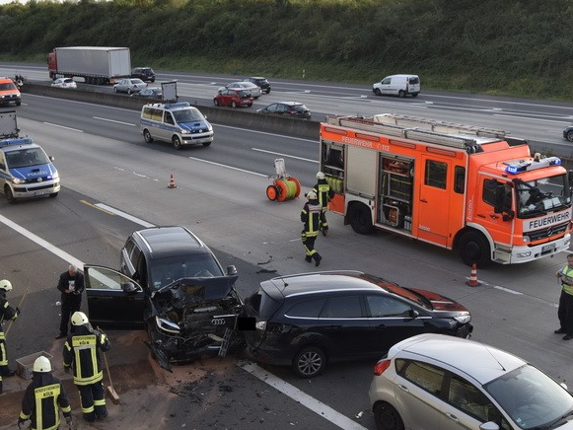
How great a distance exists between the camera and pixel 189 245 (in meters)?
12.9

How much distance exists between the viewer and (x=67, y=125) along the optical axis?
39.5m

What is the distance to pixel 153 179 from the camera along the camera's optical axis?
1015 inches

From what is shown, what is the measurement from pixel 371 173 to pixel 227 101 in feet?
95.6

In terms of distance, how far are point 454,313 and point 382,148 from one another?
22.0ft

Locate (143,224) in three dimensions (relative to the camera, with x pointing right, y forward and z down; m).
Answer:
(-3.90, 19.69, 0.26)

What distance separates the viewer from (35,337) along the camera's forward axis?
12.2 metres

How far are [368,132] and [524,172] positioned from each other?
409cm

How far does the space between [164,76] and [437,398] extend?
6960cm

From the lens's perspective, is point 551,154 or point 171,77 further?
point 171,77

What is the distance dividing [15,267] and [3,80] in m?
38.5

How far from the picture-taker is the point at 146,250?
12602 mm

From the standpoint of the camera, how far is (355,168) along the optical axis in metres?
18.7

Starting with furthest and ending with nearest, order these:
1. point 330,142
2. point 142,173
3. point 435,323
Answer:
point 142,173 → point 330,142 → point 435,323

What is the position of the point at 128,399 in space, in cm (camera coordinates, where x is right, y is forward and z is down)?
(-225, 1029, 264)

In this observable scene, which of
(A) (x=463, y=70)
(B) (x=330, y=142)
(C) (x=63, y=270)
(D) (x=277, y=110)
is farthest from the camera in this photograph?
(A) (x=463, y=70)

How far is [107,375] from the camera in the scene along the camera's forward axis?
10.8 metres

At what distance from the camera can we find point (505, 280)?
15541 mm

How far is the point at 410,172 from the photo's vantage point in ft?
56.3

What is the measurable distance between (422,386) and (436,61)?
59012 millimetres

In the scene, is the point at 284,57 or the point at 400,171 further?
the point at 284,57

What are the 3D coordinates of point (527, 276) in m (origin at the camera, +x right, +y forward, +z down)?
(5.00, 15.85, 1.28)

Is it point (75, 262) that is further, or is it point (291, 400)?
point (75, 262)
